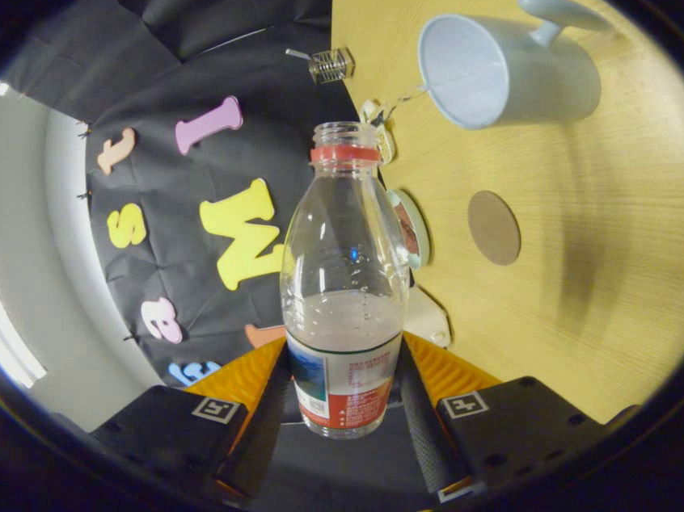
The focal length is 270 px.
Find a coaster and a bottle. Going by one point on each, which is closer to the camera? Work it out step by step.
Coaster: pixel (494, 228), depth ≈ 26.8 cm
Bottle: pixel (344, 286), depth ≈ 10.1 cm
Comparison: 10.1 < 26.8
Closer: bottle
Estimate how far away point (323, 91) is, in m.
0.79
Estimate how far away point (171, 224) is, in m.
0.86
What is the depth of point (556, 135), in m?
0.14
